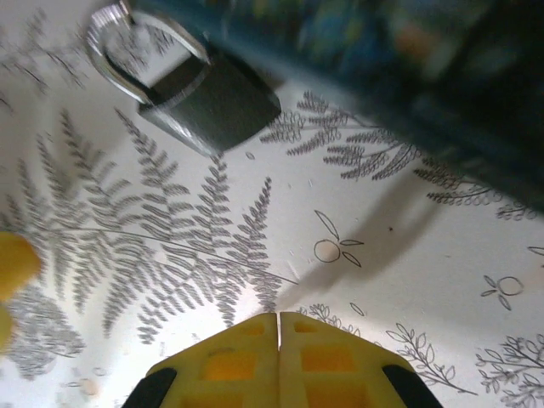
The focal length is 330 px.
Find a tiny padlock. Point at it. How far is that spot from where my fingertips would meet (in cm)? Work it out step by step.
Where the fingertips would meet: pixel (278, 330), depth ≈ 9.3 cm
Tiny padlock: pixel (212, 102), depth ≈ 8.8 cm
Forward = object depth - fingertip depth = 8.8 - 9.3 = -0.5 cm
Right of the fingertips ≈ -1.8 cm
Down from the fingertips ≈ -6.3 cm
Straight-line distance = √(forward² + right² + down²) = √((-0.5)² + (-1.8)² + (-6.3)²) = 6.6 cm
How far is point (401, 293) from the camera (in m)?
0.103
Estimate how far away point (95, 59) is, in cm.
7.8
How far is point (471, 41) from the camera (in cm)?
8.5
